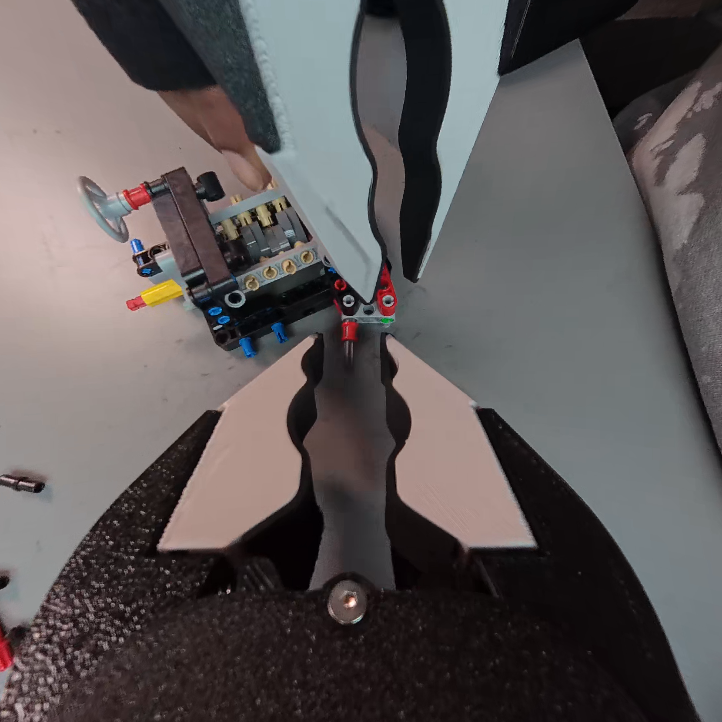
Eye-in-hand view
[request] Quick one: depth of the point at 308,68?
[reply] Around 7.4 cm.
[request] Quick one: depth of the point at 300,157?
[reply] Around 8.3 cm.
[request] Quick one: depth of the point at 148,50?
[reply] Around 7.8 cm.
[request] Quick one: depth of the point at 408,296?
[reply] Around 17.4 cm.
